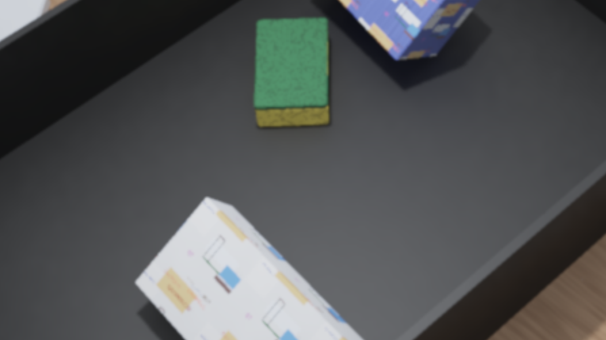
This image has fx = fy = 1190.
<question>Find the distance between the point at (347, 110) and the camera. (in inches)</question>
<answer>I'd estimate 40.3 in.</answer>
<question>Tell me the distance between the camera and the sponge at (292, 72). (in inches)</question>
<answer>The depth is 39.8 in.</answer>
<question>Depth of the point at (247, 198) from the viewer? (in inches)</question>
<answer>Somewhere near 38.8 in.</answer>
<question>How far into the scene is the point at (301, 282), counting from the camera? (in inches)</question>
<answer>Depth: 34.8 in.</answer>
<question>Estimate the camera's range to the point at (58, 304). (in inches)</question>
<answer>Roughly 37.3 in from the viewpoint.</answer>
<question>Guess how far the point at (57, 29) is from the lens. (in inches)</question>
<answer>I'd say 37.9 in.</answer>
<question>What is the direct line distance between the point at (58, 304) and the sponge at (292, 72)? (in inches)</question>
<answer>Estimated: 10.5 in.</answer>
